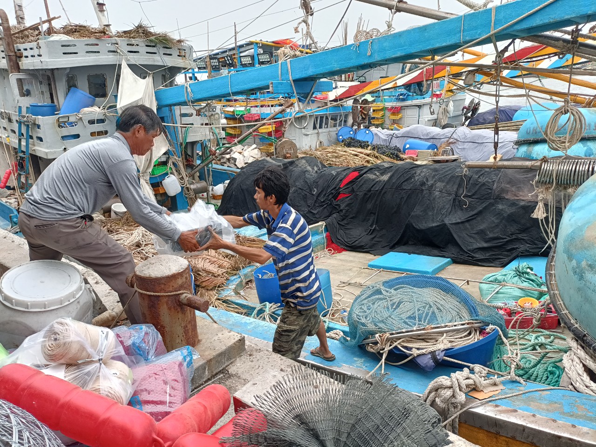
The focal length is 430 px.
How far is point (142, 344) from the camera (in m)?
2.537
